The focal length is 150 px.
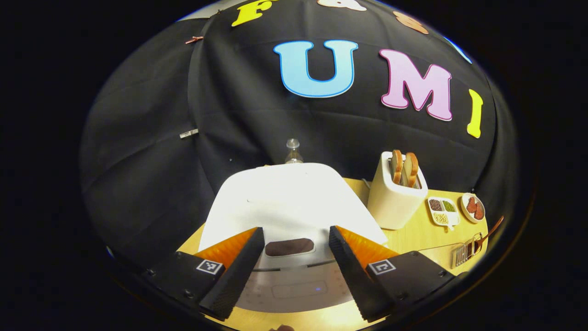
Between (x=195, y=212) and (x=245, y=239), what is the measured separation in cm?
84.5

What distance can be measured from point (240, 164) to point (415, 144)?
33.02 inches

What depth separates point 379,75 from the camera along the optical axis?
359 millimetres

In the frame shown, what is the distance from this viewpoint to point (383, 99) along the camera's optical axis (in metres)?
0.40

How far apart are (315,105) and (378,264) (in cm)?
54.5

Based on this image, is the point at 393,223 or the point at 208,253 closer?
the point at 208,253

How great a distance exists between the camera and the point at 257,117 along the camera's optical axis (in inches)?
22.30

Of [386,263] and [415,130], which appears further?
[415,130]

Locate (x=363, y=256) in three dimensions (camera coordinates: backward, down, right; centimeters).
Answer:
(-8.1, 7.3, 5.0)

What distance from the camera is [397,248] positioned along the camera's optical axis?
0.26 m

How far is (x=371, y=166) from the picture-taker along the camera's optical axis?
21.26 inches

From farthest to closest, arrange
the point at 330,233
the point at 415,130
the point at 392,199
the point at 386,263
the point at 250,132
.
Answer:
the point at 250,132 → the point at 415,130 → the point at 392,199 → the point at 330,233 → the point at 386,263

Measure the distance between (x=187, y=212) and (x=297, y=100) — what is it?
881 millimetres

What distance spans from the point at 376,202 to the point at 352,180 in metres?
0.22

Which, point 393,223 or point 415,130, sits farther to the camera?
point 415,130

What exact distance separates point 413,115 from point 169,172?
44.31 inches

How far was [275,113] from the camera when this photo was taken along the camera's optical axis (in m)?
0.54

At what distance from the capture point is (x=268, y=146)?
0.63 m

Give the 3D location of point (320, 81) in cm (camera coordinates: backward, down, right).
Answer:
(-44.2, -36.0, 9.3)

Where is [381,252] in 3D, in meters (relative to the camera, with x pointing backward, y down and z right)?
(-0.080, 0.073, 0.067)

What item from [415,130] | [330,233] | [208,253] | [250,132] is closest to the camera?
[208,253]

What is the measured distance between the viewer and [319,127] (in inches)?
20.86

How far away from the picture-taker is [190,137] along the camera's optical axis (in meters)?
0.63
